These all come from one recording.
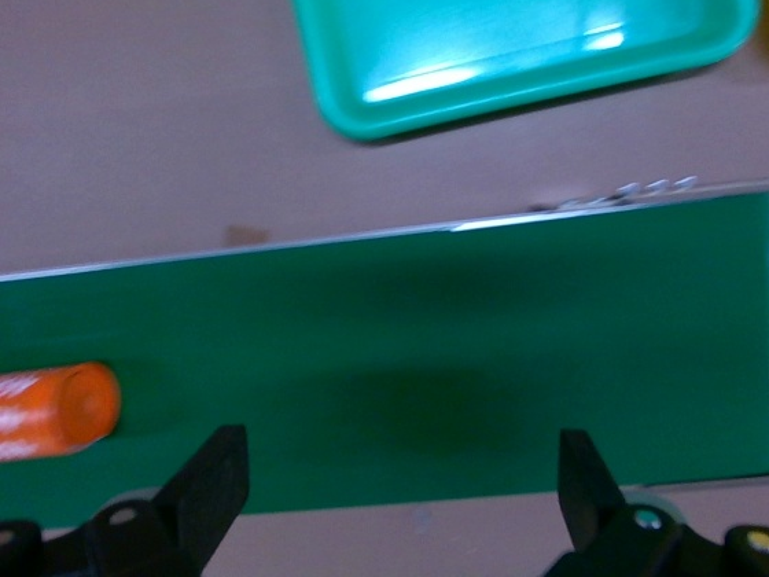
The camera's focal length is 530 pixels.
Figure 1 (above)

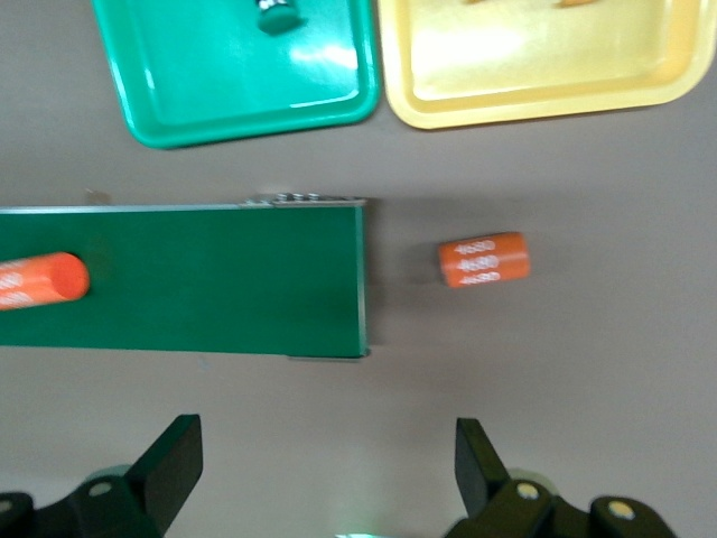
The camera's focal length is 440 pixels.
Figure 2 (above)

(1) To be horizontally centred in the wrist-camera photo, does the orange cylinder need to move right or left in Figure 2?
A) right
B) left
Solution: A
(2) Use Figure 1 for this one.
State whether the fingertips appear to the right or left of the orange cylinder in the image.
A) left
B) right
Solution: B
